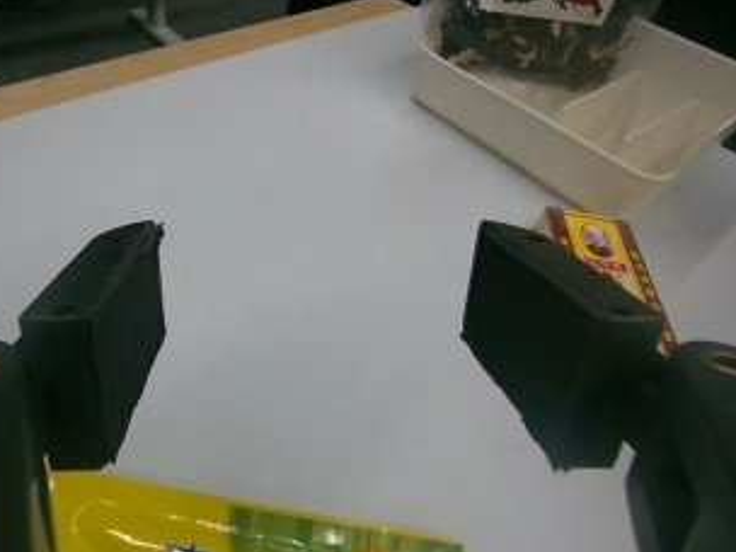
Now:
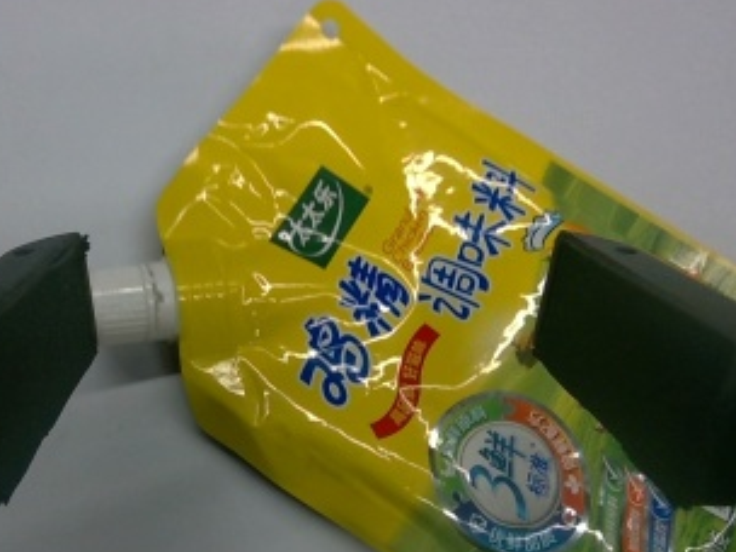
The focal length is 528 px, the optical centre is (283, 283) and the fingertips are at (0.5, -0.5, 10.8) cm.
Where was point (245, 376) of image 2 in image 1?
out of view
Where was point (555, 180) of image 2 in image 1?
[239, 519]
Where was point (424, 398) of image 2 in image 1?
out of view
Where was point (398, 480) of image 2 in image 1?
out of view
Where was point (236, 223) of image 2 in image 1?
out of view
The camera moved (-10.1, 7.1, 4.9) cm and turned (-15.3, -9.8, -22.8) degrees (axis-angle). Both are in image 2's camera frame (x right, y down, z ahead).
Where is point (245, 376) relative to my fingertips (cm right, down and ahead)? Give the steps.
Match in image 1: out of view, so can't triangulate
Depth by eye ≈ 13.8 cm
Right of the camera = (x − centre x) × depth / focal length = (245 − 283) × 13.8 / 528 = -1.0 cm
Down from the camera = (y − centre y) × depth / focal length = (376 − 283) × 13.8 / 528 = 2.4 cm
From the fingertips = (right, down, depth) − fingertips = (-1.0, 2.4, 13.8) − (0.5, -0.5, 10.8) = (-1.5, 2.9, 3.0) cm
Between the fingers? no
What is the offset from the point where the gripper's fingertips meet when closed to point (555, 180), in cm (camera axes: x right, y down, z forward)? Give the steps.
Match in image 1: (239, 519)
Lens distortion: small
Corrected for the turn = (239, 519) rotated by (15.3, 9.8, 22.8) degrees = (273, 351)
Disparity in x = 273 − 555 = -282 px
Pixels from centre = 273 − 283 = -10 px
Depth = (focal length × move right − pixels from centre × move ahead) / disparity = (528 × (-10.1) − (-10) × 4.9) / (-282) = (-5332.8 − (-49)) / (-282) = -5283.8 / (-282) = 18.7 cm
Right of the camera = (x − centre x) × depth / focal length = (555 − 283) × 18.7 / 528 = 9.6 cm
Down from the camera = (y − centre y) × depth / focal length = (180 − 283) × 18.7 / 528 = -3.6 cm
From the fingertips = (right, down, depth) − fingertips = (9.6, -3.6, 18.7) − (0.5, -0.5, 10.8) = (9.1, -3.1, 7.9) cm
Between the fingers? no
